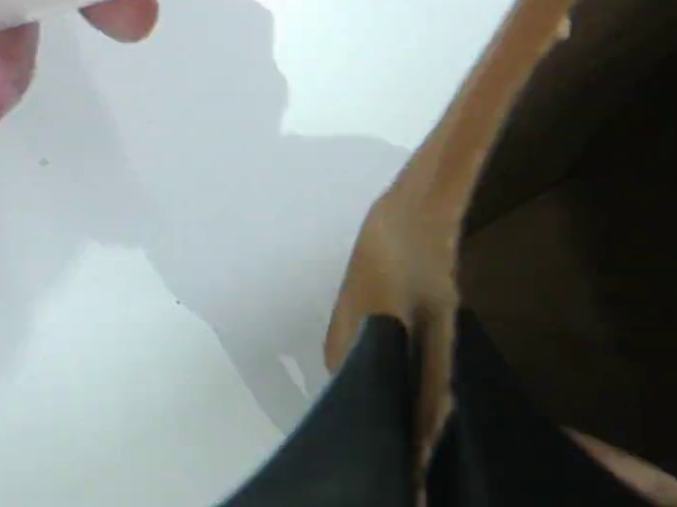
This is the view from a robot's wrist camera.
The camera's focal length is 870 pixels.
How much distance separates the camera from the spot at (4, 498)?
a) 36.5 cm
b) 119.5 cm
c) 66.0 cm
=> a) 36.5 cm
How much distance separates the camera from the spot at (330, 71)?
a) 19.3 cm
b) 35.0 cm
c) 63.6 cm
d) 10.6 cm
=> b) 35.0 cm
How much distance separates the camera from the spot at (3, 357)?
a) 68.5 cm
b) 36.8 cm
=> b) 36.8 cm
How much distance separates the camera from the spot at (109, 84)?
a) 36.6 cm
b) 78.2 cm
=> a) 36.6 cm
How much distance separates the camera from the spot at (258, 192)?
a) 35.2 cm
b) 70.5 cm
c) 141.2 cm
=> a) 35.2 cm
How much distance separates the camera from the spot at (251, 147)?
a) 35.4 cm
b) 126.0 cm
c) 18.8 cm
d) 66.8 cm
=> a) 35.4 cm
